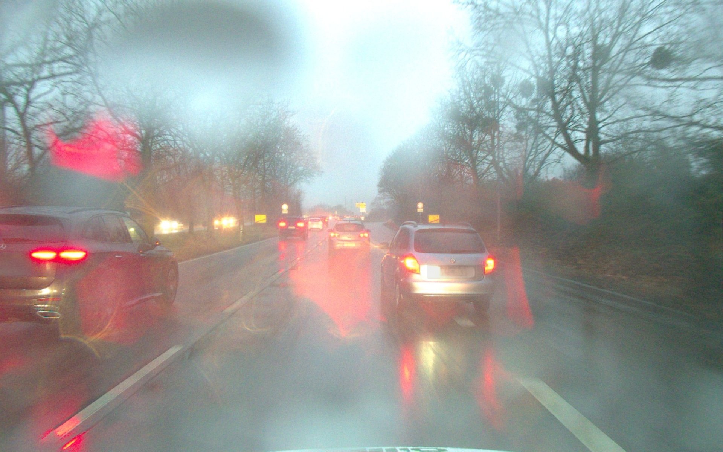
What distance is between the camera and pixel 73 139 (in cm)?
2694

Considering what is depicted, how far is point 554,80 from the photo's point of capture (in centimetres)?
2040

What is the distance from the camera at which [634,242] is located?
19.9 meters

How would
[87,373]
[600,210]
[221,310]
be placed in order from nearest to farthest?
1. [87,373]
2. [221,310]
3. [600,210]

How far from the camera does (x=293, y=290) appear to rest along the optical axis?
50.5 m

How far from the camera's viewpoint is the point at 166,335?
7838 millimetres

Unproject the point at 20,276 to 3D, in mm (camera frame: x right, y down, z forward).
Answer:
(-3412, 505, 5981)

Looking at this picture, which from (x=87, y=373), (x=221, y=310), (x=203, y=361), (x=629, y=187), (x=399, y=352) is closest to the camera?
(x=87, y=373)

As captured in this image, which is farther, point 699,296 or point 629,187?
point 629,187

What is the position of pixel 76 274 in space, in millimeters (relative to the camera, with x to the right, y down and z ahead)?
(-3201, 539, 6682)

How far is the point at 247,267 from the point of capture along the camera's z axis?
50.0 meters

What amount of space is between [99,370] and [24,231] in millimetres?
1723

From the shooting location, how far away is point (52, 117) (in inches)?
933

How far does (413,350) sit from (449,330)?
2.06 ft

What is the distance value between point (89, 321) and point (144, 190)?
23.8 meters

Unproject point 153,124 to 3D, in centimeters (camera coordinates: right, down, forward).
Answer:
(-1023, -445, 2900)

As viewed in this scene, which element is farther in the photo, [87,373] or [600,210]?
[600,210]

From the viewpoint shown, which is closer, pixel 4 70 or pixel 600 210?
pixel 4 70

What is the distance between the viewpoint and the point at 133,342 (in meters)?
7.27

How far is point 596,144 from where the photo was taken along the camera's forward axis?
24.7m

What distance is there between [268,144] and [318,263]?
2717cm

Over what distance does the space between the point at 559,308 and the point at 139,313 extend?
6313 mm

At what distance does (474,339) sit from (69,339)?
18.3 ft
